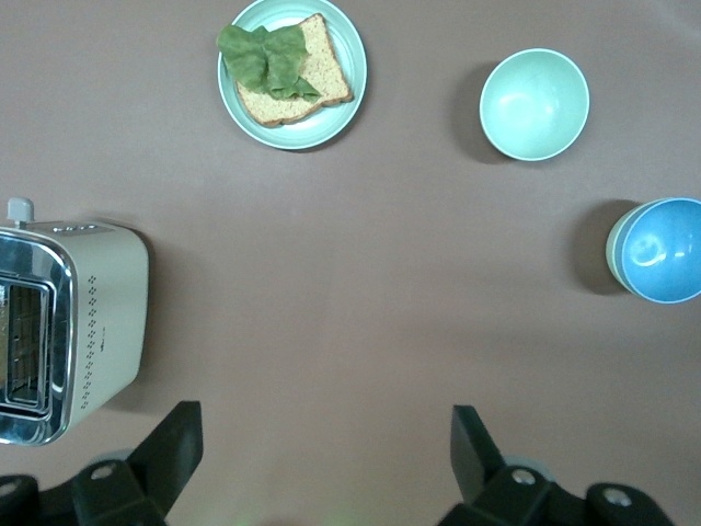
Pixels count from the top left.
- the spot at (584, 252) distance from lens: 23.8 inches.
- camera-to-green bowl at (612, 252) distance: 22.0 inches.
